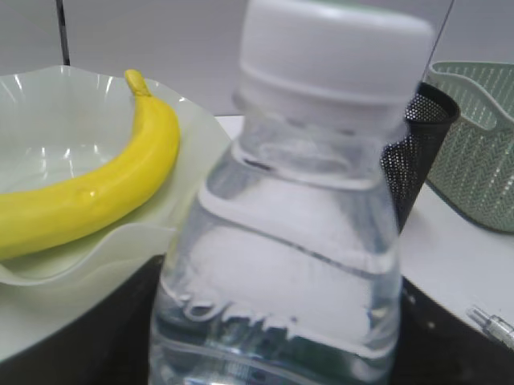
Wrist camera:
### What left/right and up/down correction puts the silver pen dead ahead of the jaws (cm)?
That's 13.3 cm right and 8.8 cm down.

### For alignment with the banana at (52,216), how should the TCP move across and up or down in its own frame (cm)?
Shift 11.3 cm left and 2.3 cm down.

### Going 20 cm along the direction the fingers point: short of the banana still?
no

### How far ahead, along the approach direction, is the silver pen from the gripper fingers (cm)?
Around 8.2 cm to go.

